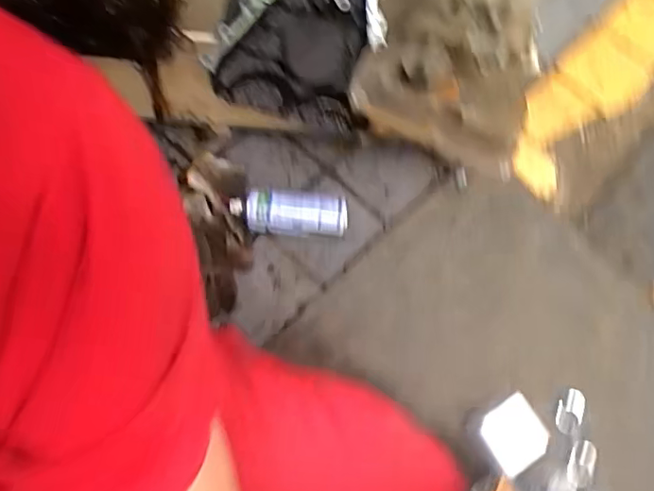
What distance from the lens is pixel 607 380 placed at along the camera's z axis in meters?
0.877

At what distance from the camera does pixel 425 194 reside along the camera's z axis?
960 millimetres

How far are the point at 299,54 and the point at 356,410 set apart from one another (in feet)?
1.605

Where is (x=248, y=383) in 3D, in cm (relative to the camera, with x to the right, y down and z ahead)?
(-7.7, 13.4, 53.7)

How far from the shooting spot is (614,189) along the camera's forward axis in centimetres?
108.6

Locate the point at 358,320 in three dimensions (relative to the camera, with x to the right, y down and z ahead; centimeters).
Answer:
(5.5, 13.0, 95.7)

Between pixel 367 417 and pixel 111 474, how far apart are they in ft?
1.293

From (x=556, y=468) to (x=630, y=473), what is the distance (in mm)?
137

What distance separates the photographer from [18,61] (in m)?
0.188

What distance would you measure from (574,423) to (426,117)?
546mm

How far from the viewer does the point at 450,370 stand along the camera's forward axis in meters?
0.914

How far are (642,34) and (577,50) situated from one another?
0.156 m

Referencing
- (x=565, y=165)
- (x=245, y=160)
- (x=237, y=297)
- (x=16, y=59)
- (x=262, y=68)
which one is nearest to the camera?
(x=16, y=59)

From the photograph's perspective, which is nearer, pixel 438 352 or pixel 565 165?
pixel 438 352

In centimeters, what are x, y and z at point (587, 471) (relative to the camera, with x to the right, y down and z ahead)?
(39.5, 34.4, 84.1)

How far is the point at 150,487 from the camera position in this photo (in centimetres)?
22.2

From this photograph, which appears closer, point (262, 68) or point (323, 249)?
point (262, 68)

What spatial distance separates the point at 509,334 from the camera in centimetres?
89.8

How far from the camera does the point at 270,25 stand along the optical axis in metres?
0.774

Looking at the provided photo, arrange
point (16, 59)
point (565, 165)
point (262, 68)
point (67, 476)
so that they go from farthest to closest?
1. point (565, 165)
2. point (262, 68)
3. point (67, 476)
4. point (16, 59)

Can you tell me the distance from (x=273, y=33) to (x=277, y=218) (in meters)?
0.277

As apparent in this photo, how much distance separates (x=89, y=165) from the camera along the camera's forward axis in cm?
17.5

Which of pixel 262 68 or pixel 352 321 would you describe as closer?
pixel 262 68
